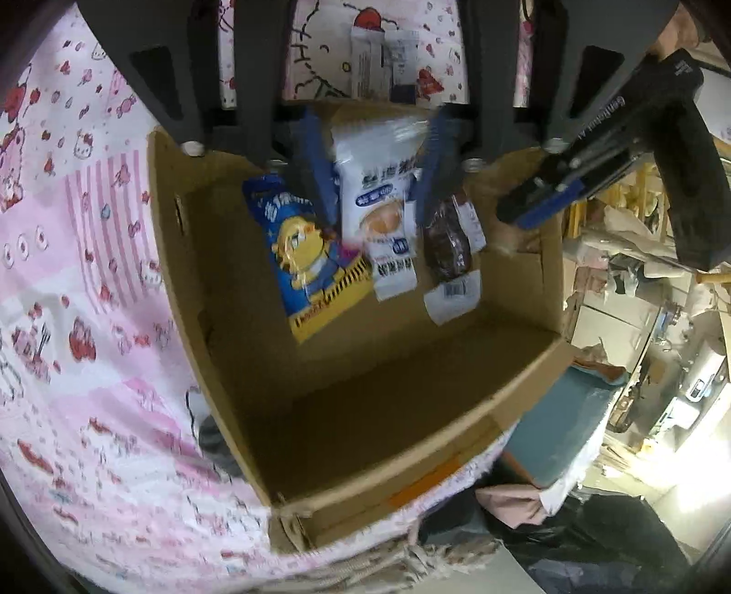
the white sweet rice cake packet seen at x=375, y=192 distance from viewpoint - 11.1 cm.
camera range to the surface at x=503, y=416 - 32.4 cm.
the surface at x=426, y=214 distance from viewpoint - 10.9 cm.
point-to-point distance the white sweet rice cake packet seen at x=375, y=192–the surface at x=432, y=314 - 17.6 cm.
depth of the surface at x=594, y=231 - 121.6 cm.
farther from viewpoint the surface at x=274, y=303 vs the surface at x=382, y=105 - The surface at x=274, y=303.
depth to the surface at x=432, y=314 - 26.5 cm.
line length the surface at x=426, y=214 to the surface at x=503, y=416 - 33.0 cm.
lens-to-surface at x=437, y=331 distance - 27.4 cm.
